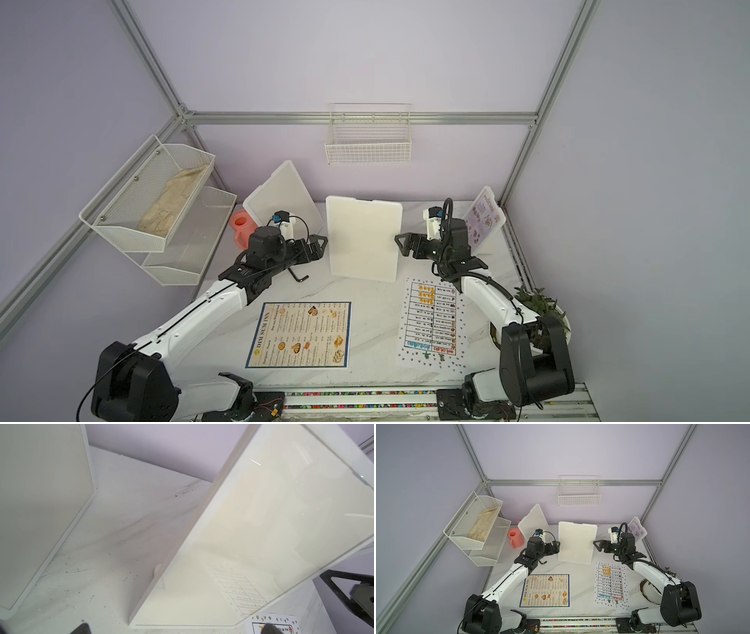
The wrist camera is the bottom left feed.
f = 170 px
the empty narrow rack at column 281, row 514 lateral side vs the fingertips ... right
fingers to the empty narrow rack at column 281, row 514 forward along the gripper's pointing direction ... 8.4 cm
